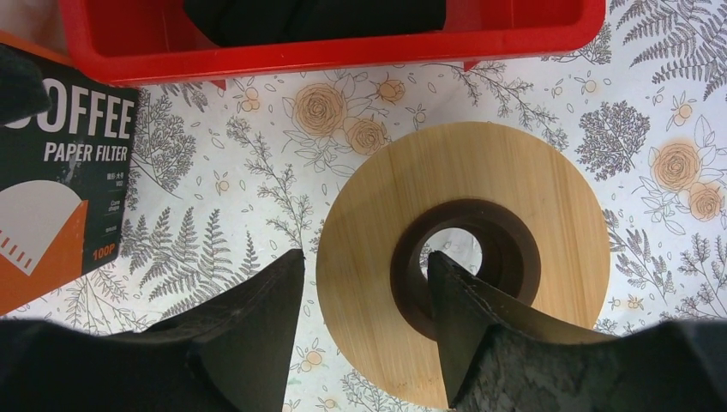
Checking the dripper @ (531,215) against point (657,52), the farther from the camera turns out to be point (657,52).
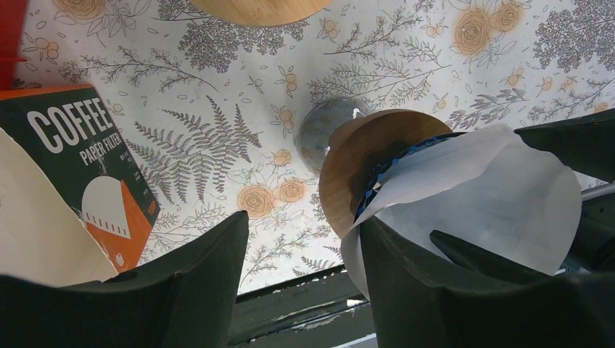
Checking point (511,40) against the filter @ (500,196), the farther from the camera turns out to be point (511,40).
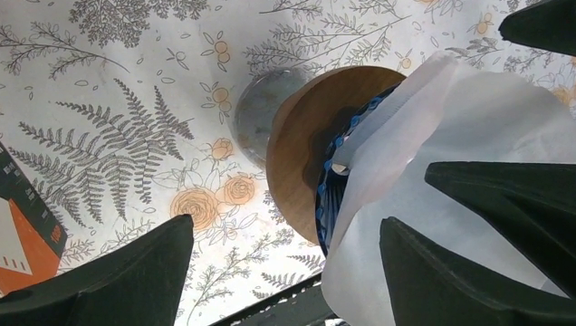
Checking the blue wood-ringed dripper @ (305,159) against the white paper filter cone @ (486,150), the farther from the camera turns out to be the blue wood-ringed dripper.
